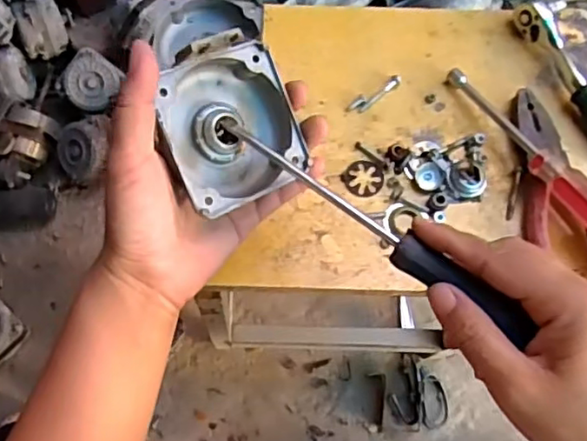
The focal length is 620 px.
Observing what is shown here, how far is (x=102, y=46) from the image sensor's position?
0.93 meters

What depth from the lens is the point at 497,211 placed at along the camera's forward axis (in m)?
0.46

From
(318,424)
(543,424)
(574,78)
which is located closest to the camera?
(543,424)

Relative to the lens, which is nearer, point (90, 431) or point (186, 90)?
point (90, 431)

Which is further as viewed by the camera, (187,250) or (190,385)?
(190,385)

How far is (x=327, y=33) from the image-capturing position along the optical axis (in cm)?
49.1

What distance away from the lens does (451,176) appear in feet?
1.50

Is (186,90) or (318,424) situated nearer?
(186,90)

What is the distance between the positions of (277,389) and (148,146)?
0.59m

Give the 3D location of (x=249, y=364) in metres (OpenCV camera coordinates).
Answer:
(-0.062, 0.198, 0.843)

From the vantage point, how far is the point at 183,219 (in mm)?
336

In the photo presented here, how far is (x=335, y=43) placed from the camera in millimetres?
490

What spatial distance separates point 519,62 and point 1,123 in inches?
27.05

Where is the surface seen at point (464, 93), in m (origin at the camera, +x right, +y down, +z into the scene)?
(0.130, -0.097, 0.487)

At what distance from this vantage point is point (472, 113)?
0.49 metres

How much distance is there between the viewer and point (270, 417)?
0.82 m

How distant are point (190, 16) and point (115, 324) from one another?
10.73 inches

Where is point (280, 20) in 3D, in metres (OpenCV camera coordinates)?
(-0.011, -0.156, 0.487)

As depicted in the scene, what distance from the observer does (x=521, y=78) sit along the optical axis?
0.49 meters

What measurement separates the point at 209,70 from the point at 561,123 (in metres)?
0.28

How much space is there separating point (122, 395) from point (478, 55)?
0.37 meters

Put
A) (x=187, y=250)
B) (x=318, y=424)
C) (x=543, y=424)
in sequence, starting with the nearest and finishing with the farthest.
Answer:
1. (x=543, y=424)
2. (x=187, y=250)
3. (x=318, y=424)

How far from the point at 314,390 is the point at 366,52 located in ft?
1.63
